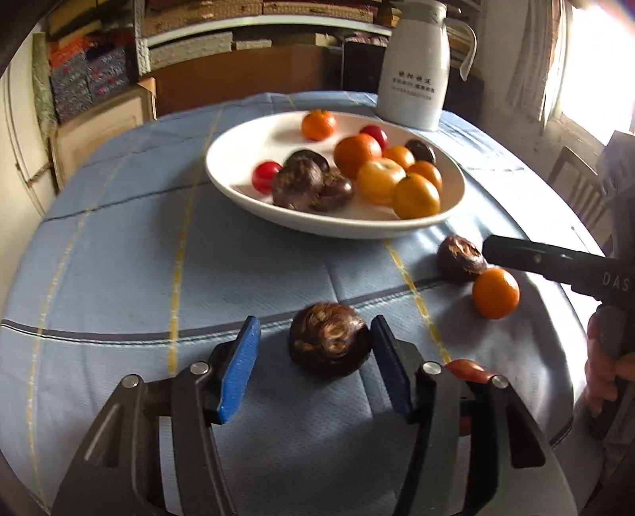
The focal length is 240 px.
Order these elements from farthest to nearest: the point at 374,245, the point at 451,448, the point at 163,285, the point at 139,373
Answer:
1. the point at 374,245
2. the point at 163,285
3. the point at 139,373
4. the point at 451,448

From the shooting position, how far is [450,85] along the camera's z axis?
0.937 m

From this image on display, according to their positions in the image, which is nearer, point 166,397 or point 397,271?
point 166,397

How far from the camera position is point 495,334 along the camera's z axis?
13.3cm

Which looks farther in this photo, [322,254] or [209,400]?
[322,254]

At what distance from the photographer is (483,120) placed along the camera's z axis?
1.066 meters

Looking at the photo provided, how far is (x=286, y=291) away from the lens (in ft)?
0.500

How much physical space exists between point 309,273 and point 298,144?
0.196 m

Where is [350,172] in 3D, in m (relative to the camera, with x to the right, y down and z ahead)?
(0.033, -0.082, 0.212)

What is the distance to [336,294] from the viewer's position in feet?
0.502

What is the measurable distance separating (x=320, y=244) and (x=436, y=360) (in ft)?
0.372

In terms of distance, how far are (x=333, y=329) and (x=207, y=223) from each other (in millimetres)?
143

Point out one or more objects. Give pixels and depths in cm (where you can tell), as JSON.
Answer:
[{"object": "dark water chestnut", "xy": [330, 339]}, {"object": "white thermos jug", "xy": [417, 79], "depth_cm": 32.7}, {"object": "wooden chair", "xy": [580, 187]}, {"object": "white oval bowl", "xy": [238, 187]}, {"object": "small red fruit", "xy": [466, 367], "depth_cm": 9.2}]

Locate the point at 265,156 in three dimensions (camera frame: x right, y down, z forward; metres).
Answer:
(-0.055, -0.119, 0.255)

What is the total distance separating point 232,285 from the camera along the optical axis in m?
0.153

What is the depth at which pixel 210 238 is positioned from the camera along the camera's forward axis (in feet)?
0.588

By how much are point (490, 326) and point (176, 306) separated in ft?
0.714

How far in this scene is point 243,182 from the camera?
8.30 inches
